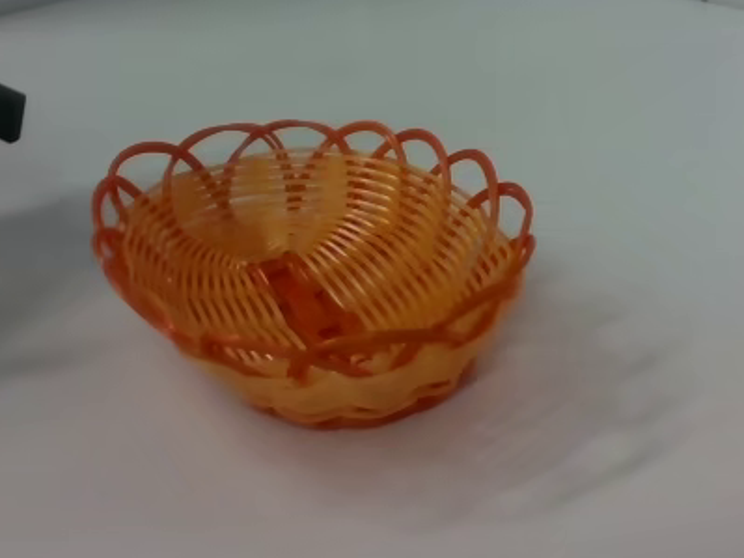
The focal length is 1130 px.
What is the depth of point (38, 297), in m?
0.412
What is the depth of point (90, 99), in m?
0.624
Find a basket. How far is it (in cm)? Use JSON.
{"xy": [327, 277], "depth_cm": 38.3}
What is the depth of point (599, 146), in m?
0.478
